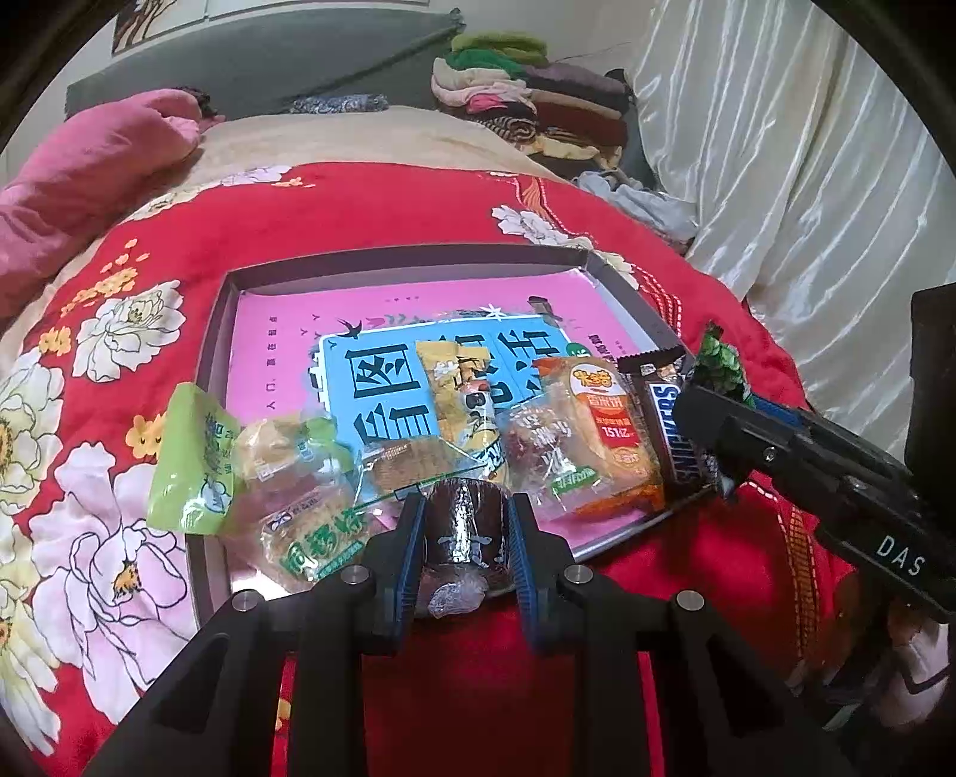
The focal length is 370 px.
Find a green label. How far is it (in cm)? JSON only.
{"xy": [585, 476], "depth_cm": 14.3}
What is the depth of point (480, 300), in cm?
26.5
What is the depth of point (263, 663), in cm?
5.2
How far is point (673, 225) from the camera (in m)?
1.14
